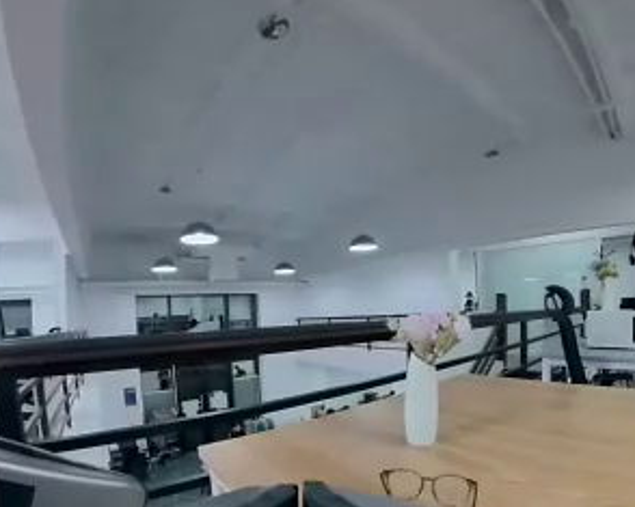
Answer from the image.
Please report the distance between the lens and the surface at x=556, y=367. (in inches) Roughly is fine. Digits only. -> 67
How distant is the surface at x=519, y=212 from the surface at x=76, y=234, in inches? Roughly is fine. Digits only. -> 231
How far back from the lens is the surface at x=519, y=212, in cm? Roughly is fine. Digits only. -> 454
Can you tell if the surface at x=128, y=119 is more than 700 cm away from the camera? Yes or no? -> no
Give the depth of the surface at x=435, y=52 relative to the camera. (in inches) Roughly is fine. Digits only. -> 113
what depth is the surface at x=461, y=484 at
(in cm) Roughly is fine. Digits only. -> 42
